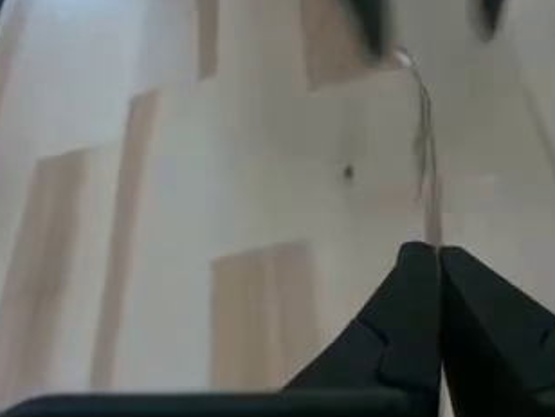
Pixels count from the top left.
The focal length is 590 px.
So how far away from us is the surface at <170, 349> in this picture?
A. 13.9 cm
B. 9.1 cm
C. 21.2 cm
C
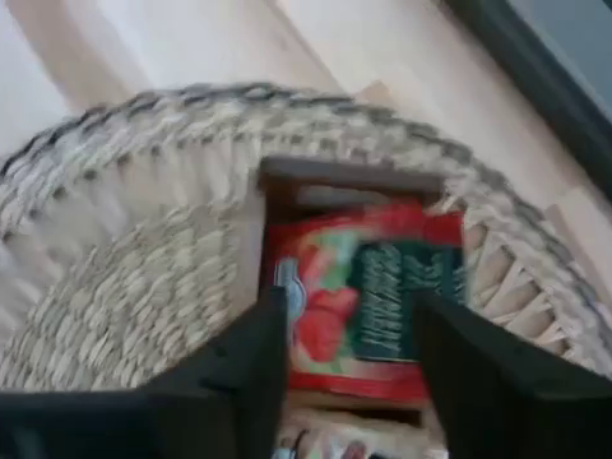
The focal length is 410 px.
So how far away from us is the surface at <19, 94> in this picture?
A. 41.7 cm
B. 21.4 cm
B
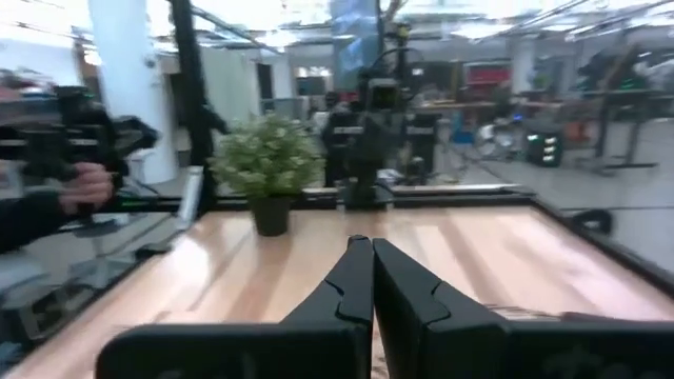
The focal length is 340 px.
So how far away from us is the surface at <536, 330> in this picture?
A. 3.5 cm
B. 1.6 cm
A
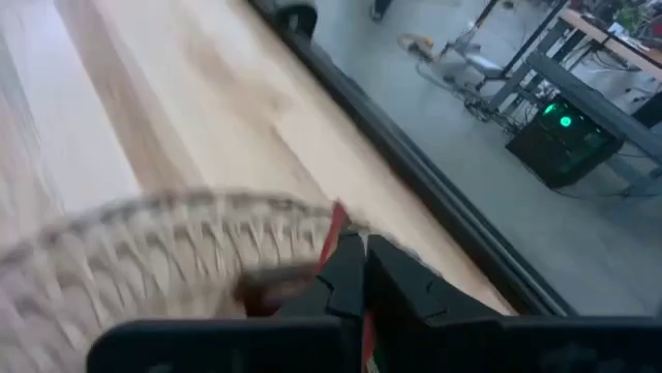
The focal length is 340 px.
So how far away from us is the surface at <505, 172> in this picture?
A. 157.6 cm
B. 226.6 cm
B
